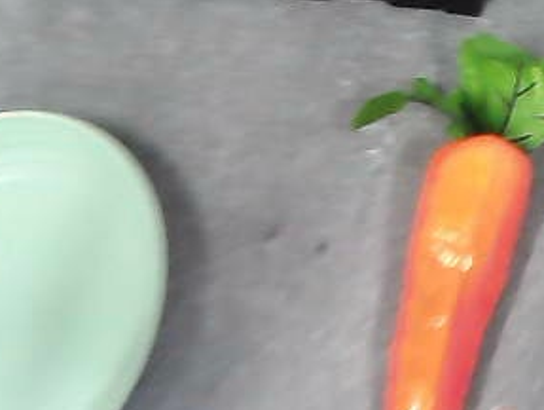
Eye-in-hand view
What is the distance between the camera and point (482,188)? Looks like 32.3 centimetres.
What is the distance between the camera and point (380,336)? Looks like 34.6 centimetres.
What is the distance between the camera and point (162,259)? Looks like 37.9 centimetres.
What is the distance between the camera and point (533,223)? Looks like 34.7 centimetres.
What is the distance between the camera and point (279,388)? Looks like 34.8 centimetres.
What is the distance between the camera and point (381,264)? Looks like 35.8 centimetres.
